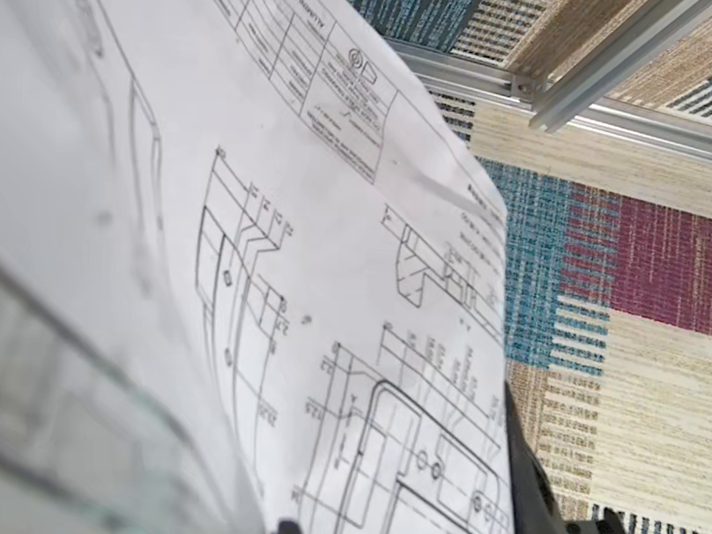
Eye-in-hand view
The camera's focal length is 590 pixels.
Question: For my depth test, please say which of the surface at (250, 61) and the surface at (663, 230) is the farther object. Return JSON.
Answer: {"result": "surface at (663, 230)"}

Question: Of the surface at (522, 385) and the surface at (443, 299), which lies nearer to the camera? Return JSON.
Answer: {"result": "surface at (443, 299)"}

Question: Give an estimate of the distance between the surface at (690, 480) and the surface at (443, 299). In metres, please. Return JSON.
Answer: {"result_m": 0.678}

Question: Compute the depth of the surface at (690, 480) in camera coordinates. In metres, please. Return JSON.
Answer: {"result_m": 0.737}

